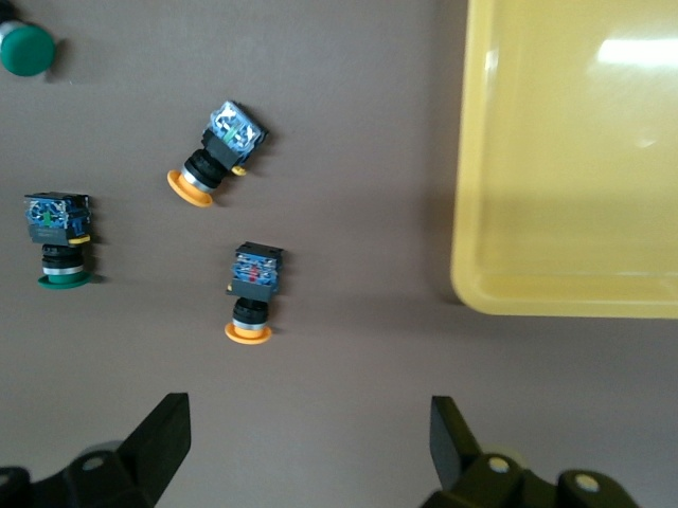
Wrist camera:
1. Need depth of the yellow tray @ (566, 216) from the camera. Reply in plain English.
The yellow tray sits about 31.5 cm away.
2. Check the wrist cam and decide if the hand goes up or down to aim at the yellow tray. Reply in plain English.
The answer is up.
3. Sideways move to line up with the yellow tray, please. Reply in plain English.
18.6 cm right, approximately.
